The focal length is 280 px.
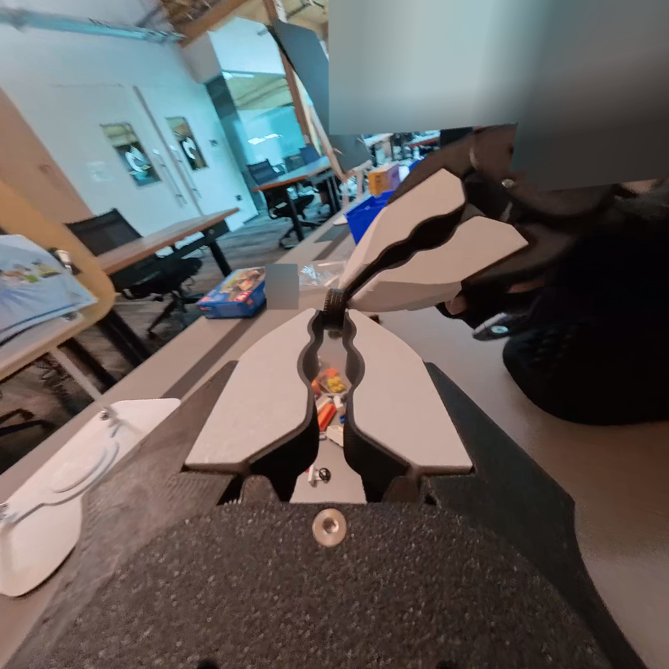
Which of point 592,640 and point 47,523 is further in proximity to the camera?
point 47,523

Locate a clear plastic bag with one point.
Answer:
(318, 271)

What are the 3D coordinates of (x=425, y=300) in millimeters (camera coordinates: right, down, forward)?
(45, -17, 140)

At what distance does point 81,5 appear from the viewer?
3557 mm

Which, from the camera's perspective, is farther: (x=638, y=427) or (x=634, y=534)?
(x=638, y=427)

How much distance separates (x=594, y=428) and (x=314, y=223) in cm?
394.0

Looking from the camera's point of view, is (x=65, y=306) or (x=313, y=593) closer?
(x=313, y=593)

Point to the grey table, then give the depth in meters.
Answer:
[564, 481], 0.208 meters

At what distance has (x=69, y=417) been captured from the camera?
1790 millimetres

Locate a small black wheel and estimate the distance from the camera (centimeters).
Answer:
[335,303], 13.3 centimeters

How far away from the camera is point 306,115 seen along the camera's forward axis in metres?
4.748

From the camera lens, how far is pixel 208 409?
0.249 feet

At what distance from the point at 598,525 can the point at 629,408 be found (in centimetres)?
9.9

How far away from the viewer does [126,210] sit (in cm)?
418.5

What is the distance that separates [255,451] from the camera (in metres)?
0.065

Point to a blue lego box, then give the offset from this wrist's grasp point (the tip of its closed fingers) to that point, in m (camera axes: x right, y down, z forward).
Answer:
(235, 291), offset (-0.216, -0.085, 0.470)

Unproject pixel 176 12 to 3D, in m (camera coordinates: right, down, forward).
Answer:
(-2.513, -5.106, 4.453)

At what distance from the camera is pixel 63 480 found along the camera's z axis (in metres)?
0.336

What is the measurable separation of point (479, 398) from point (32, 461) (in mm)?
600

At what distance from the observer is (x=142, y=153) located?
14.210ft

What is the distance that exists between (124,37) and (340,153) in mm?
5683
